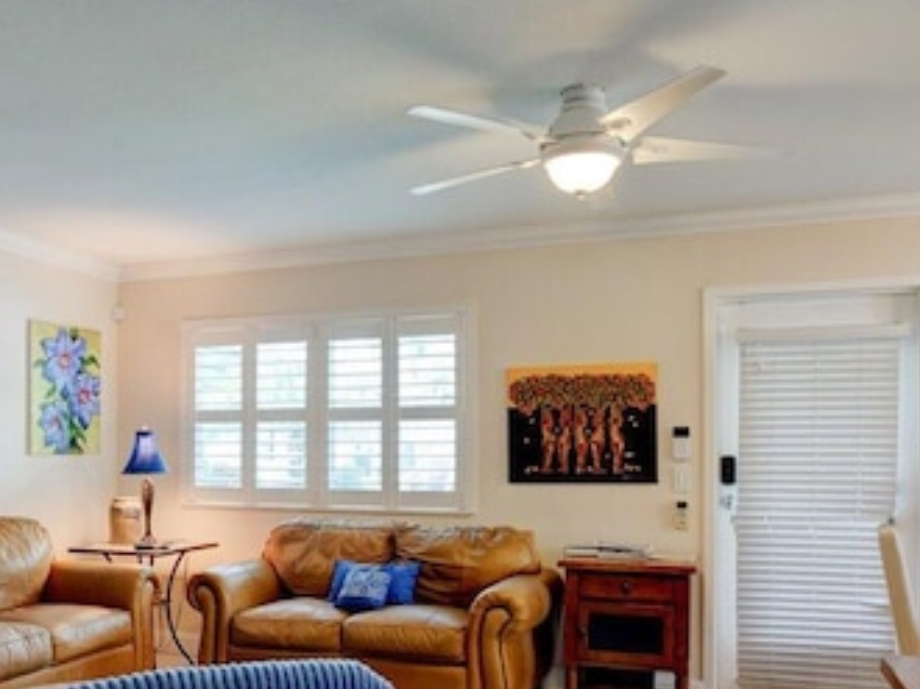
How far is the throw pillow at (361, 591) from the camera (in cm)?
464.5
